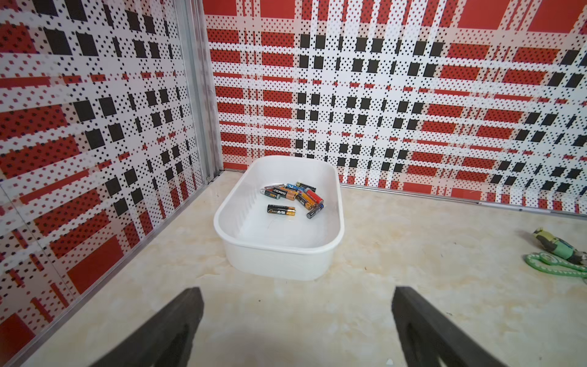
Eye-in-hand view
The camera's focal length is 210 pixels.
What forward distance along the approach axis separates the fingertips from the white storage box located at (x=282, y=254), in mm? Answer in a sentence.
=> To be level with the white storage box located at (x=282, y=254), the gripper must still advance 115 millimeters.
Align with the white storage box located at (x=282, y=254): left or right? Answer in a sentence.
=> For alignment with the white storage box located at (x=282, y=254), the direction of travel is left.
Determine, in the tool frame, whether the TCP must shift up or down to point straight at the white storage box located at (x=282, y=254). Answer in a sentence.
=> For pointing at the white storage box located at (x=282, y=254), the required vertical shift in gripper coordinates is down.
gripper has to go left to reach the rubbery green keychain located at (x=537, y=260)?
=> No
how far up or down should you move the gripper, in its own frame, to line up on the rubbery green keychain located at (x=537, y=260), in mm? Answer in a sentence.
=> The TCP, moving up or down in the gripper's frame to center on the rubbery green keychain located at (x=537, y=260), needs to go 157 millimeters down.
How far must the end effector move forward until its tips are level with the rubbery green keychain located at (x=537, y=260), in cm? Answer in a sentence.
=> The remaining forward travel before the fingers are even with the rubbery green keychain located at (x=537, y=260) is 16.8 centimeters.
